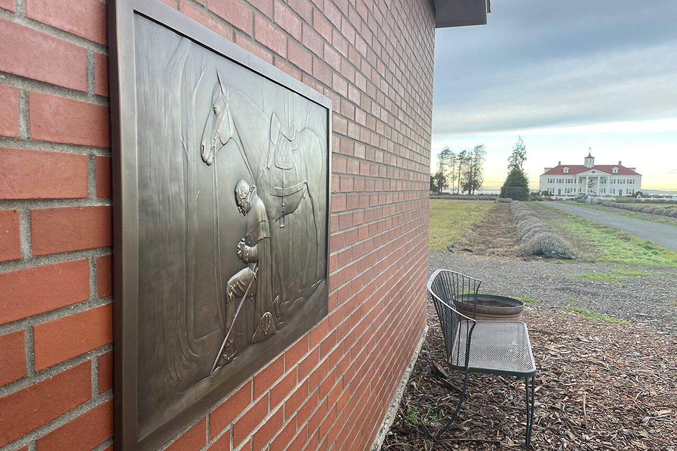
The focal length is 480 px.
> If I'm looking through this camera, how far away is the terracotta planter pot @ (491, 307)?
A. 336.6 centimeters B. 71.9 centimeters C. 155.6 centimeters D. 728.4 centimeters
A.
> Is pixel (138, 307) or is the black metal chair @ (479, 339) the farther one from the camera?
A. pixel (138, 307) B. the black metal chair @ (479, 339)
B.
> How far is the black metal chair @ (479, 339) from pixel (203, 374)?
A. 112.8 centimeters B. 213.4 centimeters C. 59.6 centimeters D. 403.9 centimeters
B.
